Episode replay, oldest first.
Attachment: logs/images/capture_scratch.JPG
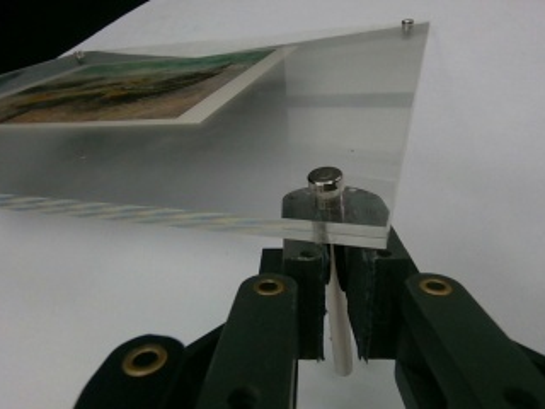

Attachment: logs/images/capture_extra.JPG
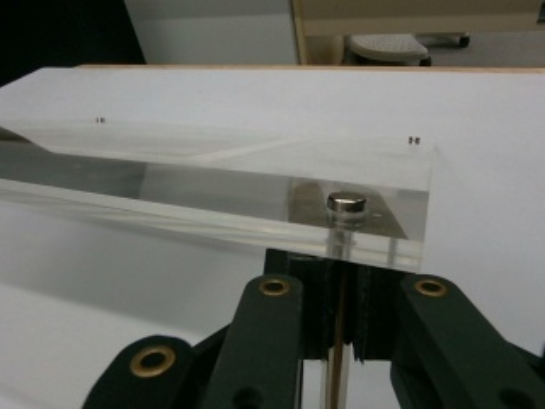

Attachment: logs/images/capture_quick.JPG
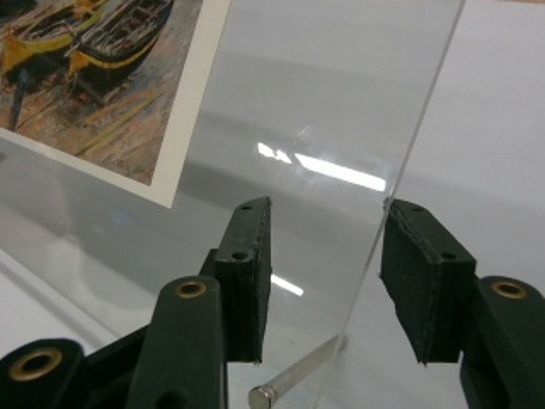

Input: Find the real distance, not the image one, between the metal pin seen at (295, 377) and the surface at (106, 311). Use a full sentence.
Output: distance from the metal pin seen at (295, 377) to the surface at (106, 311) is roughly 10.9 cm
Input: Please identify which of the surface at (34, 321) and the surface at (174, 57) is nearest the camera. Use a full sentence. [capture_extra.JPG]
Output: Checking the surface at (34, 321) against the surface at (174, 57), the one with less depth is the surface at (34, 321).
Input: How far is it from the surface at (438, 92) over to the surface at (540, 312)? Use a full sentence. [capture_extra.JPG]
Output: The distance separating the surface at (438, 92) and the surface at (540, 312) is roughly 22.8 cm.
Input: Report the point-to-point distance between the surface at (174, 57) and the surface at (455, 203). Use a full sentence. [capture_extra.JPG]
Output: The vector from the surface at (174, 57) to the surface at (455, 203) has a length of 153.5 cm.
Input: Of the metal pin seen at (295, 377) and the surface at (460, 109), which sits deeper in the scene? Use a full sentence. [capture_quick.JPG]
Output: Measured from the camera, the farther of the metal pin seen at (295, 377) and the surface at (460, 109) is the surface at (460, 109).
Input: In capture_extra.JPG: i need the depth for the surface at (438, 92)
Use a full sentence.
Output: The surface at (438, 92) appears at a camera distance of 32.8 cm.
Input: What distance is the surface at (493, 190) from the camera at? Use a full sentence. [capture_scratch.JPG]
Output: By my estimate, the surface at (493, 190) is 15.2 cm from the camera.
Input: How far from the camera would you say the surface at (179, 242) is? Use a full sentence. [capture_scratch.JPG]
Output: The camera's distance to the surface at (179, 242) comes out to 18.2 cm.
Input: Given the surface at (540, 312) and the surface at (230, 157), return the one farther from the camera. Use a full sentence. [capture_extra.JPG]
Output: Comparing how far the surface at (540, 312) and the surface at (230, 157) are from the camera, the farther is the surface at (230, 157).
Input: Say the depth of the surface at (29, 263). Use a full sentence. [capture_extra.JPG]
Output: Seen from the camera, the surface at (29, 263) lies at a depth of 25.1 cm.
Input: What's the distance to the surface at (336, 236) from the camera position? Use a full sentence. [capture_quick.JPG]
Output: The z-distance from the camera to the surface at (336, 236) is 19.5 cm.
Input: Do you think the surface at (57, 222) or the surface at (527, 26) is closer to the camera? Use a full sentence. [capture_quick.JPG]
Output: Comparing the surface at (57, 222) with the surface at (527, 26), the nearer to the camera is the surface at (57, 222).
